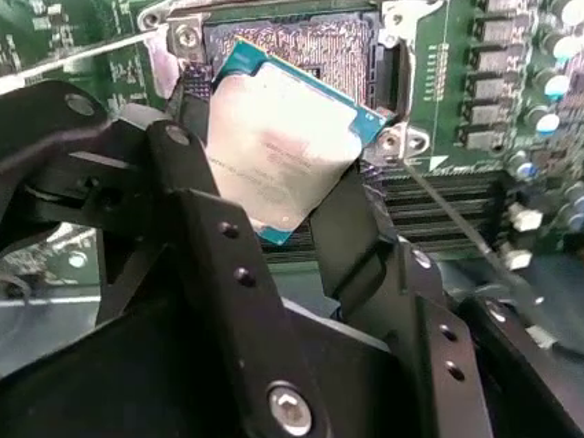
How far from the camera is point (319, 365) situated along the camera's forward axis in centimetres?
8.2

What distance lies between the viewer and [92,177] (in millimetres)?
98

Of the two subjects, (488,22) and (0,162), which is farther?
(488,22)

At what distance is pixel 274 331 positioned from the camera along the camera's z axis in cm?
7.2

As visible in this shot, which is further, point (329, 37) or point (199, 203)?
point (329, 37)

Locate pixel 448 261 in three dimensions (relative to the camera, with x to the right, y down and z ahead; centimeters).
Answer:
(7.0, 1.9, 25.6)

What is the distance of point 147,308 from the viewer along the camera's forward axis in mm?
74

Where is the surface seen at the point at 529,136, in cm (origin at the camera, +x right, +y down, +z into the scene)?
(9.1, -3.2, 21.9)

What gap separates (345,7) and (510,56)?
0.062 metres

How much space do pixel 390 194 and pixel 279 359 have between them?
16.7 cm

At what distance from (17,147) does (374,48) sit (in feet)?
0.448

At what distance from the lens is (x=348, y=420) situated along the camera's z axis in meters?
0.076

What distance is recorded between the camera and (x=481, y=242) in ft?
0.775

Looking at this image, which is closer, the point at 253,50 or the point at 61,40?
the point at 253,50

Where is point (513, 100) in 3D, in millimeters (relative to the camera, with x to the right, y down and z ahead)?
(81, -44, 208)

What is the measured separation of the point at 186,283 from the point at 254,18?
0.126 meters

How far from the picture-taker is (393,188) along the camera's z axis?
0.227 m

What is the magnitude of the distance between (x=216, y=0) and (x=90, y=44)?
0.048m

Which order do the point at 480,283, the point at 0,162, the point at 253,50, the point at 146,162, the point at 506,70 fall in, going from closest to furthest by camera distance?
the point at 0,162 < the point at 146,162 < the point at 253,50 < the point at 506,70 < the point at 480,283

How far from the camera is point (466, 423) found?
0.079m

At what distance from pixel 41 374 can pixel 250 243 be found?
3.7cm

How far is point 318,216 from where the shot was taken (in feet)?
0.522

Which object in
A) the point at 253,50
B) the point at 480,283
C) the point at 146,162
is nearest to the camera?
the point at 146,162
